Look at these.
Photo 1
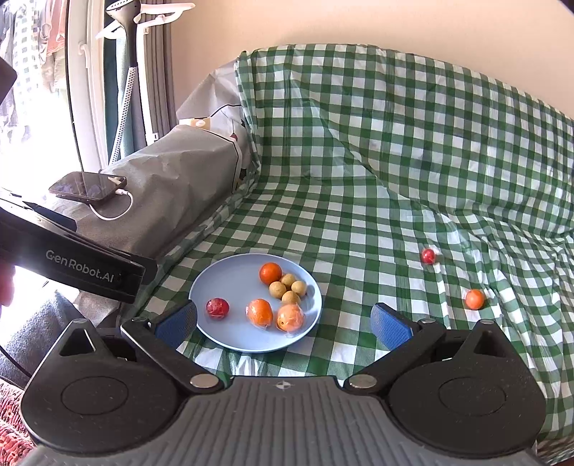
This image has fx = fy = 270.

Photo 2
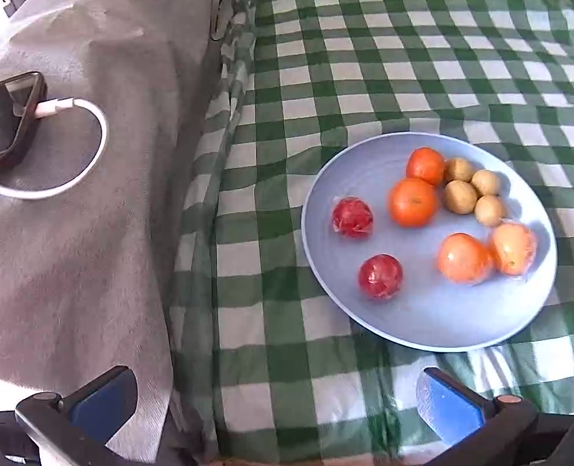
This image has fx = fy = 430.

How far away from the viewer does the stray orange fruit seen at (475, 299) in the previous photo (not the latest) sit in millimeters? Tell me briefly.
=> 382mm from the camera.
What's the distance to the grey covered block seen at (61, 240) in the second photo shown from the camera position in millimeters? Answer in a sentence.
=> The camera is 200mm from the grey covered block seen at (61, 240) in the second photo shown.
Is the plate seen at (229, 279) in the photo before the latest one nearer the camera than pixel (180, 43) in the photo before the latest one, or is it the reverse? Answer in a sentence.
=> The plate seen at (229, 279) in the photo before the latest one is in front.
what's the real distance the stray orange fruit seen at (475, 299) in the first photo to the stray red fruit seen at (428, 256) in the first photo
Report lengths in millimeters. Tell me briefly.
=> Around 136mm, point to point.
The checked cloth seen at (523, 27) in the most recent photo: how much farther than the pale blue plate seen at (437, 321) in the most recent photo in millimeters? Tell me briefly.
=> 215mm more distance.
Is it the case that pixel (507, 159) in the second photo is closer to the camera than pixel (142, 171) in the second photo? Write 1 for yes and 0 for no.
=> 0
